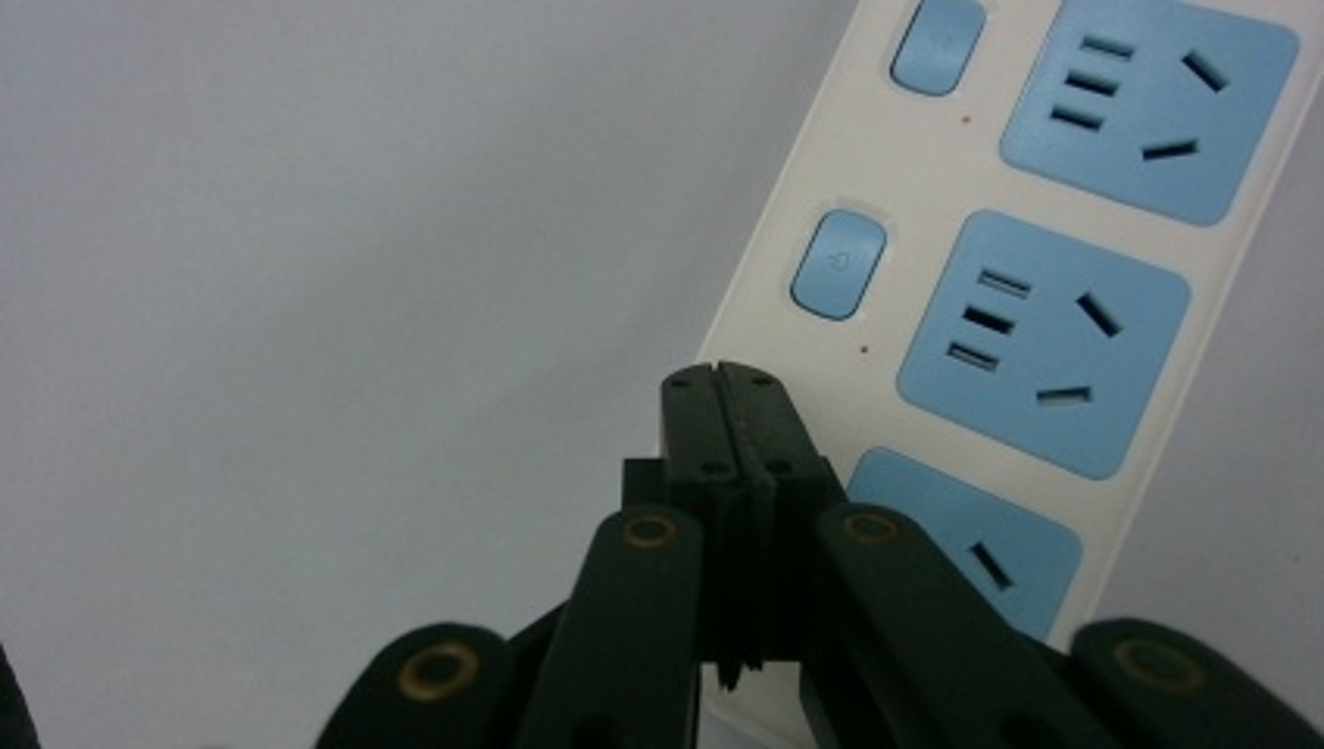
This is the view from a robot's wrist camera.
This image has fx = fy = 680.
the small blue push button seen at (847, 241) physical width: 1.1 centimetres.
the small blue push button seen at (847, 241) length: 1.8 centimetres.
the blue switch button seen at (932, 60) depth estimate: 11.5 centimetres.
camera-to-small blue push button seen at (847, 241) distance: 11.4 centimetres.
